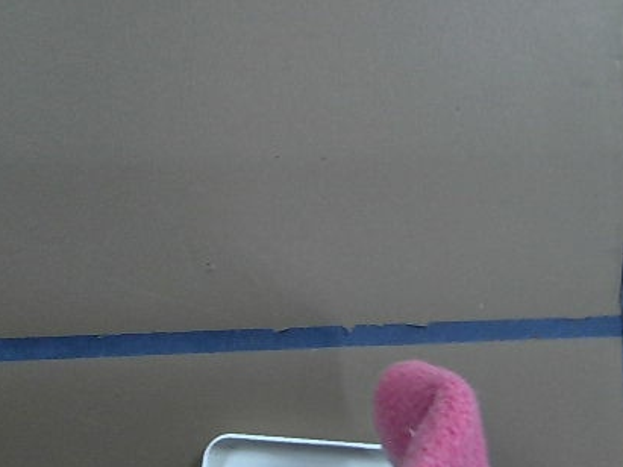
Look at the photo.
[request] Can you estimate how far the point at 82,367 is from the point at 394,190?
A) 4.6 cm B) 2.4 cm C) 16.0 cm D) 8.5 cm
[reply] C) 16.0 cm
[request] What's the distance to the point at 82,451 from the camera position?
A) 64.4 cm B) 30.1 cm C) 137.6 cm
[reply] B) 30.1 cm
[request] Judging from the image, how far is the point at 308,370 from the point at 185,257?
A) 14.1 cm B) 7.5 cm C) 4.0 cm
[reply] B) 7.5 cm
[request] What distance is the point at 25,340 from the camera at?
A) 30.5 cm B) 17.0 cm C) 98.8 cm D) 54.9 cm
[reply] A) 30.5 cm
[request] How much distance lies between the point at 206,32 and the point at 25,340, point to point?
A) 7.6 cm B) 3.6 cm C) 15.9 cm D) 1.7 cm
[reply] C) 15.9 cm
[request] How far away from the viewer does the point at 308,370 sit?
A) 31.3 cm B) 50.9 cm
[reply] A) 31.3 cm
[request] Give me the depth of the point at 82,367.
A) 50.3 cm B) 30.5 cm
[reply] B) 30.5 cm
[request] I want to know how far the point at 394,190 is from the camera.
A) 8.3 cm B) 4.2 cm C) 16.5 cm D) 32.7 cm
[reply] D) 32.7 cm
